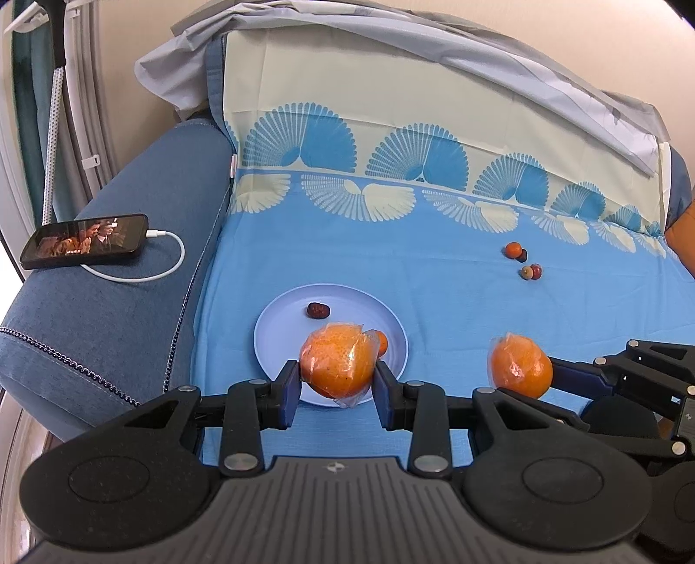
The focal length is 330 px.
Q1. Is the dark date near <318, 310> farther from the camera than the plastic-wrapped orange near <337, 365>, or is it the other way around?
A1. dark date

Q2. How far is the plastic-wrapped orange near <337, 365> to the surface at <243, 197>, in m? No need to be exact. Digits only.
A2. 0.64

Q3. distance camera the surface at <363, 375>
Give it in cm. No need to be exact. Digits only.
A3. 13

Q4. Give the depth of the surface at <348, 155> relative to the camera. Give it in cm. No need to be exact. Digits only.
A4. 72

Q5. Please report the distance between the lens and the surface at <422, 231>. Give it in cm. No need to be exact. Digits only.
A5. 66

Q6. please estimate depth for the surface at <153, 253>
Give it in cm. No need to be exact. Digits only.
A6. 33

